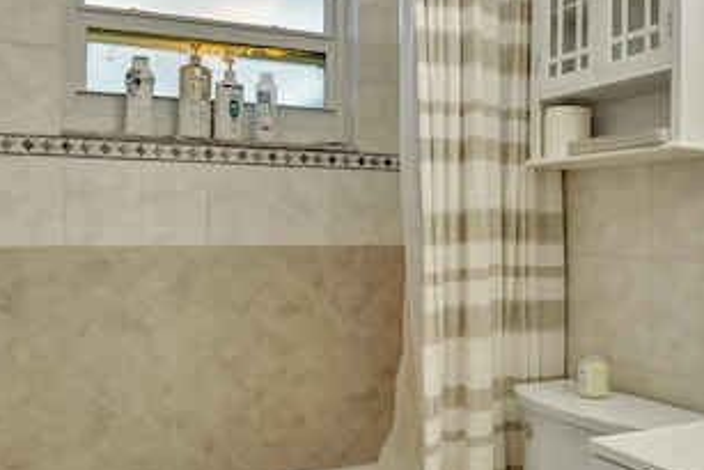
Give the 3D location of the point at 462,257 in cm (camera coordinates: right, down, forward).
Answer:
(28, 6, 180)

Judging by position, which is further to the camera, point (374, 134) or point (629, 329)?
point (374, 134)

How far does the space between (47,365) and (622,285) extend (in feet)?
5.12

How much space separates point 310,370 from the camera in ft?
7.74

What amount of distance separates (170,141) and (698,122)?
4.93ft

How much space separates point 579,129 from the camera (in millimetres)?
1726

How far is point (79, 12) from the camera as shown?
2.28 metres

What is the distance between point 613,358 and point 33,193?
5.27 ft

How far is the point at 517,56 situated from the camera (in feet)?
6.07

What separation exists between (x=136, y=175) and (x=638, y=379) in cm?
150

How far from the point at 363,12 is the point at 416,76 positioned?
2.59 ft

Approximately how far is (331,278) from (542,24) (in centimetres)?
106

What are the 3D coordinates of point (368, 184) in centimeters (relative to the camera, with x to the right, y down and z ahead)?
(6, -17, 243)

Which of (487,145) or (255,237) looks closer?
(487,145)

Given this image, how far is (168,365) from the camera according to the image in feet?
7.32

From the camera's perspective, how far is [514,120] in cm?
185

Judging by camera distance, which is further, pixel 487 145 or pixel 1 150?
pixel 1 150

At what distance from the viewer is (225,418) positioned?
2.28 m

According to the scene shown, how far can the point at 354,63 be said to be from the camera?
246cm

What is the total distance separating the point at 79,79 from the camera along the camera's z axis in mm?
2265

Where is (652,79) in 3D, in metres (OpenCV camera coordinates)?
(0.63, -0.33, 1.45)
